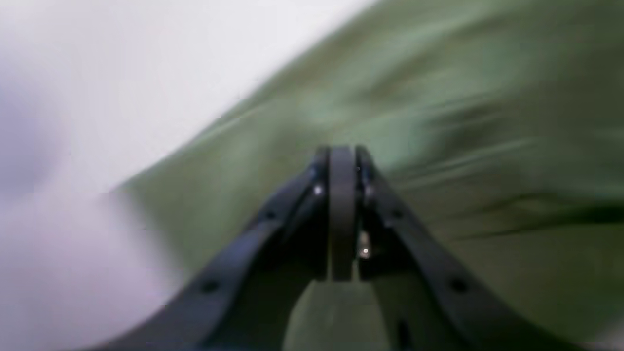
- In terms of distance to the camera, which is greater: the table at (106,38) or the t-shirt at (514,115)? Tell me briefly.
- It would be the table.
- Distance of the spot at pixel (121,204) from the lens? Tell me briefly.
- About 0.230 metres from the camera.
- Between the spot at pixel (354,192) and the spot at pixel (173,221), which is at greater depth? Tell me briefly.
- The farther one is the spot at pixel (173,221).
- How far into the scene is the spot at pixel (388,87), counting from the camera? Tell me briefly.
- Maybe 0.198 metres.
